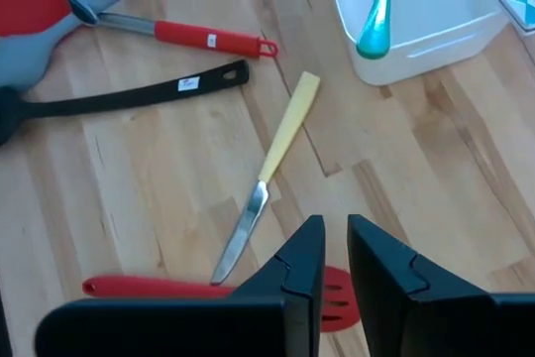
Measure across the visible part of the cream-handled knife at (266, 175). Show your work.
Real size ≈ 21.1 cm
Endpoints: (217, 283), (313, 75)
Apparent size = sqrt((313 - 217)^2 + (283 - 75)^2) = 229 px
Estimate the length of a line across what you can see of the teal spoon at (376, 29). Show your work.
Real size ≈ 1.8 cm
Endpoints: (363, 29), (390, 29)
Apparent size = 390 - 363 = 27 px
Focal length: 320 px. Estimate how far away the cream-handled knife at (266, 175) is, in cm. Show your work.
Depth = focal length * real size / apparent size = 320 * 21.1 / 229 = 29.5 cm
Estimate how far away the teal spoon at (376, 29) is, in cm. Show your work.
Depth = focal length * real size / apparent size = 320 * 1.8 / 27 = 21.3 cm
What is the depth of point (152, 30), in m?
0.333
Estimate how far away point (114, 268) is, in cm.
31.6
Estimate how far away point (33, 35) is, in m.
0.348
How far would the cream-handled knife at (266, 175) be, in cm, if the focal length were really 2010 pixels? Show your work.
Depth = focal length * real size / apparent size = 2010 * 21.1 / 229 = 185.2 cm
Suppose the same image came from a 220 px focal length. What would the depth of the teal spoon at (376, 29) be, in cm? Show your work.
Depth = focal length * real size / apparent size = 220 * 1.8 / 27 = 14.7 cm
